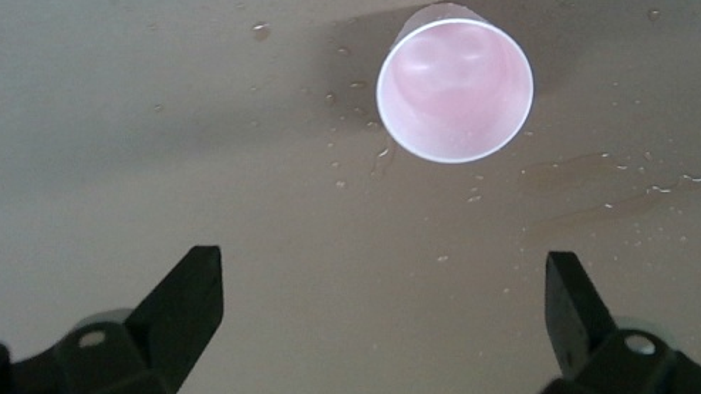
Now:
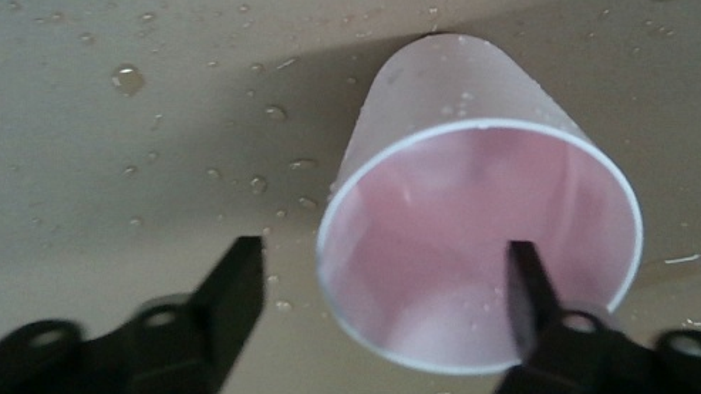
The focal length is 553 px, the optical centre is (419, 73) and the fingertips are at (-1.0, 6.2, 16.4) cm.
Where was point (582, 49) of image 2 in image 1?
[521, 14]
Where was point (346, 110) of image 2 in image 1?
[383, 49]
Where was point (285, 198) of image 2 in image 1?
[346, 108]
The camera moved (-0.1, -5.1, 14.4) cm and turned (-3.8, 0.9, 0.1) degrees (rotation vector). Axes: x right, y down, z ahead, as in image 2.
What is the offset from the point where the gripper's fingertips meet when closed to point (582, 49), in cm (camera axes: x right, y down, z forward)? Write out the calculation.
In image 1: (521, 14)
Lens distortion: small
Without the rotation = (521, 14) rotated by (3.8, -0.9, -0.1) degrees = (513, -23)
Disparity in y = -23 - 49 = -72 px
Pixels from centre = -23 - 73 = -96 px
Depth = (focal length * move down - pixels from centre * move ahead) / disparity = (553 * (-5.1) - (-96) * 14.4) / (-72) = (-2820.3 - (-1382.4)) / (-72) = -1437.9 / (-72) = 20.0 cm
Right of the camera = (x - centre x) * depth / focal length = (582 - 419) * 20.0 / 553 = 5.9 cm
Down from the camera = (y - centre y) * depth / focal length = (49 - 73) * 20.0 / 553 = -0.9 cm
Offset = (right, down, depth) - fingertips = (5.9, -0.9, 20.0) - (-1.0, 6.2, 16.4) = (6.9, -7.1, 3.6) cm
Would closing now pinch that exact spot? no
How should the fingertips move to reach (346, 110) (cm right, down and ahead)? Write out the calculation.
In image 1: (383, 49)
Lens distortion: small
Without the rotation = (383, 49) rotated by (3.8, -0.9, -0.1) degrees = (374, 12)
Disparity in y = 12 - 110 = -98 px
Pixels from centre = 12 - 73 = -61 px
Depth = (focal length * move down - pixels from centre * move ahead) / disparity = (553 * (-5.1) - (-61) * 14.4) / (-98) = (-2820.3 - (-878.4)) / (-98) = -1941.9 / (-98) = 19.8 cm
Right of the camera = (x - centre x) * depth / focal length = (346 - 419) * 19.8 / 553 = -2.6 cm
Down from the camera = (y - centre y) * depth / focal length = (110 - 73) * 19.8 / 553 = 1.3 cm
Offset = (right, down, depth) - fingertips = (-2.6, 1.3, 19.8) - (-1.0, 6.2, 16.4) = (-1.6, -4.9, 3.4) cm
Would closing now pinch that exact spot? no
